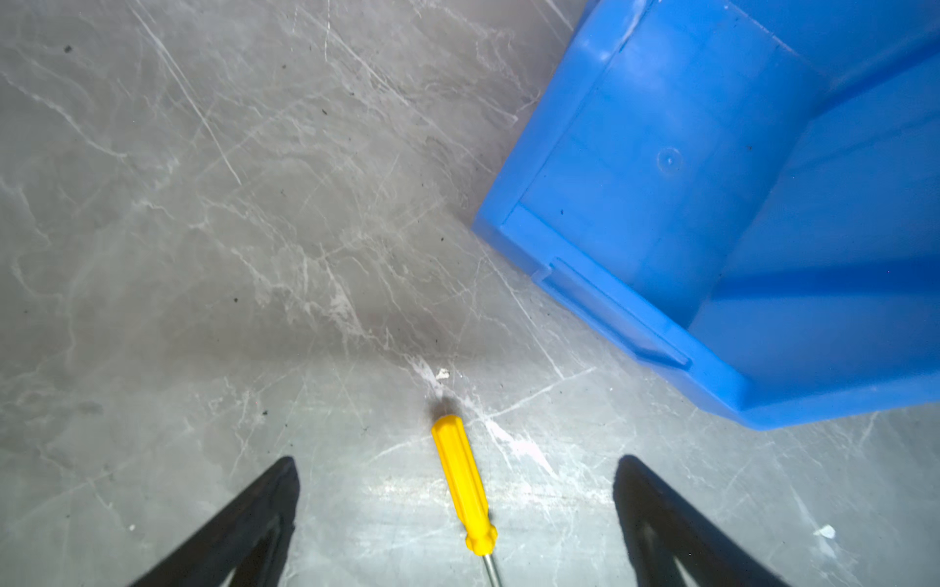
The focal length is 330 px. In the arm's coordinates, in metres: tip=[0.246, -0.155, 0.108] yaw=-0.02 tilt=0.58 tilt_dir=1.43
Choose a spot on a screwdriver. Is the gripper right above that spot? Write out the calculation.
Screwdriver: at (448, 433)
Going straight down, the gripper lands at: (444, 400)
Gap right in the picture: about 0.001 m
Gap up in the picture: about -0.014 m
Picture right, in the arm's axes = (cos(yaw), sin(yaw)) = (cos(-0.02), sin(-0.02)) = (1.000, -0.020)
Picture up, in the arm's axes = (-sin(yaw), cos(yaw)) = (0.020, 1.000)
Move = gap right * picture right + gap up * picture up = 0.001 * (1.000, -0.020) + (-0.014) * (0.020, 1.000) = (0.001, -0.014) m
New position = tip + move = (0.246, -0.155) + (0.001, -0.014) = (0.247, -0.169) m
Length of the move = sqrt(0.001^2 + (-0.014)^2) = 0.014 m
Lined up (within 0.02 m)? 0.014 < 0.02, so yes
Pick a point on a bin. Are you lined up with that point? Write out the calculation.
Bin: at (713, 198)
Going straight down, the gripper lands at: (444, 400)
Gap right in the picture: about 0.169 m
Gap up in the picture: about 0.114 m
Picture right, in the arm's axes = (cos(yaw), sin(yaw)) = (cos(-0.02), sin(-0.02)) = (1.000, -0.020)
Picture up, in the arm's axes = (-sin(yaw), cos(yaw)) = (0.020, 1.000)
Move = gap right * picture right + gap up * picture up = 0.169 * (1.000, -0.020) + 0.114 * (0.020, 1.000) = (0.171, 0.111) m
New position = tip + move = (0.246, -0.155) + (0.171, 0.111) = (0.417, -0.044) m
Length of the move = sqrt(0.171^2 + 0.111^2) = 0.204 m
Lined up (within 0.02 m)? 0.204 >= 0.02, so no
